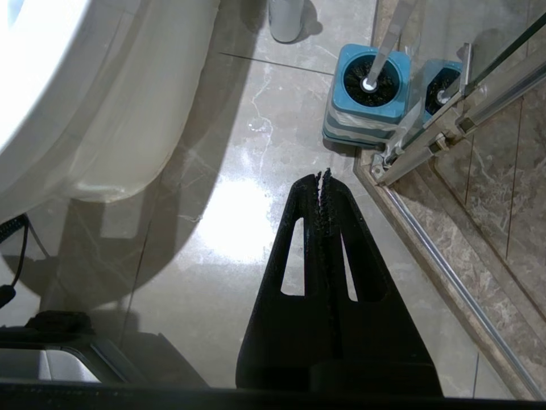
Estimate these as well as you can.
Report the point-to-point distance between the point at <492, 40> and the toilet brush at pixel <371, 80>.
[A] 15 inches
[B] 8 inches

B

How far off is the point at <52, 344> from whoever took this picture?
[A] 15 inches
[B] 31 inches

A

Of the two, the point at <420, 84> and the point at <482, 295>, which is closest to the camera?
[A] the point at <420, 84>
[B] the point at <482, 295>

A

am i right that the toilet brush at pixel <371, 80> is further from camera than the point at <242, 280>
[A] No
[B] Yes

A

